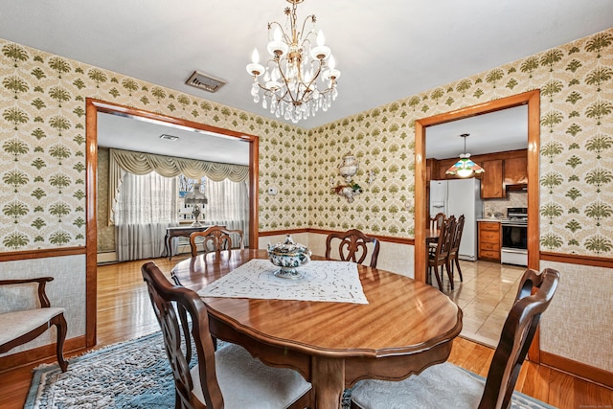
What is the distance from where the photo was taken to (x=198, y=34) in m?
1.82

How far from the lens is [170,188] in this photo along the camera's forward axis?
606 cm

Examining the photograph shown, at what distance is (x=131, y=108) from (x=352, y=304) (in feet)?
8.52

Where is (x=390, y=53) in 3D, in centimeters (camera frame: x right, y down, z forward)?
(64, -115, 205)

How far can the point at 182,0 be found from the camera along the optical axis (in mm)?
1523

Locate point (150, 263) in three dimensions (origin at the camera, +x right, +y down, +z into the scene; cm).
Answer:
(-56, 21, 97)

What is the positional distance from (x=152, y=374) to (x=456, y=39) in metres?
3.13

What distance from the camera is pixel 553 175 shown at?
2.03 metres

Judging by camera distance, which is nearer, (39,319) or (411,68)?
(39,319)

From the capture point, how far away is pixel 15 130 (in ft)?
6.58

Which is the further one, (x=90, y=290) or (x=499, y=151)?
(x=499, y=151)

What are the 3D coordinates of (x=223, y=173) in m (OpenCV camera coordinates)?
(-2.07, -0.77, 6.73)

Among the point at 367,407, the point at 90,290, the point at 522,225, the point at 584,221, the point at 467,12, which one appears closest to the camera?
the point at 367,407

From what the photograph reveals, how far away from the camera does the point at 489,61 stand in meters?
2.18

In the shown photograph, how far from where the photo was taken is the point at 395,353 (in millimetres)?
825

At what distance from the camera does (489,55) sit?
6.82 feet

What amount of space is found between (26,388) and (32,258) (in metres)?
0.89

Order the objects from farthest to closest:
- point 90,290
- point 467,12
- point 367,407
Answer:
point 90,290, point 467,12, point 367,407

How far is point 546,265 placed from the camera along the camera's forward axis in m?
2.03

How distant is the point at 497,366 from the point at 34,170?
119 inches

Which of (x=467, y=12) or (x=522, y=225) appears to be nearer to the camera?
(x=467, y=12)

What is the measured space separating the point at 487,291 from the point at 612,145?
2446 millimetres

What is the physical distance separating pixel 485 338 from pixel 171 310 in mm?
2654
